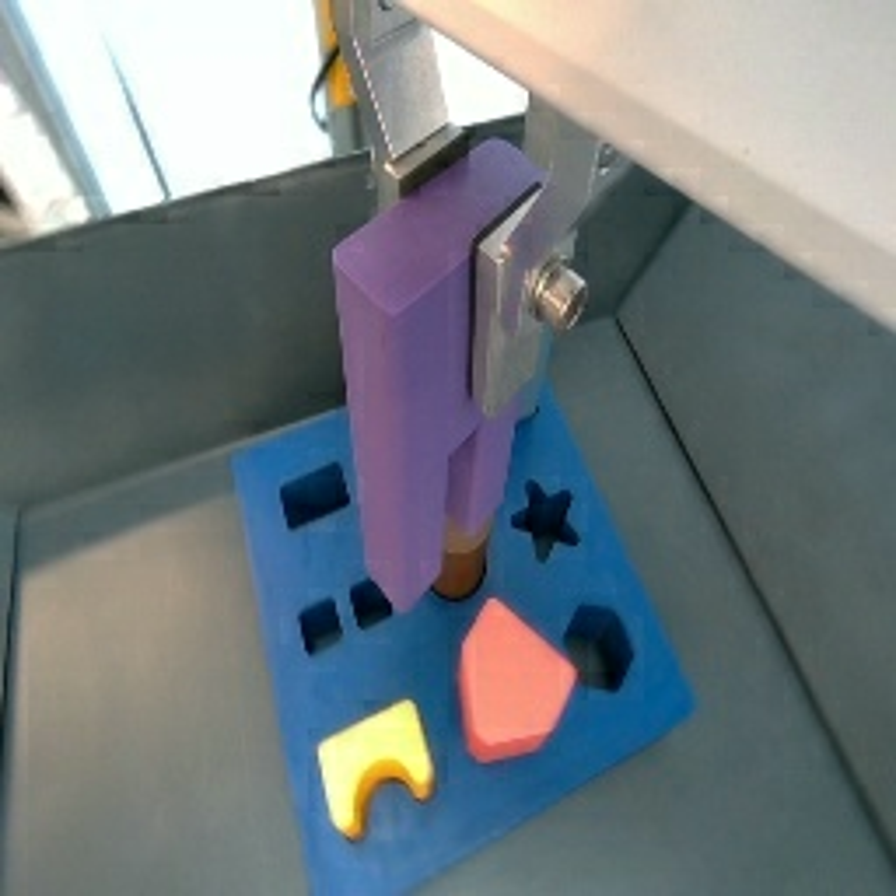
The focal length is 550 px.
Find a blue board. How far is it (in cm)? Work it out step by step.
Position in the image: (337, 659)
Edge pixels: (269, 673), (643, 594)
Apparent size = sqrt((643 - 269)**2 + (673 - 594)**2) = 382 px
Real size ~ 23.2 cm
Distance from the camera = focal length * real size / apparent size = 550 * 23.2 / 382 = 33.4 cm
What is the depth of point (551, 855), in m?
0.330
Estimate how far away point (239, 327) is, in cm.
39.3
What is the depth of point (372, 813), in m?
0.293
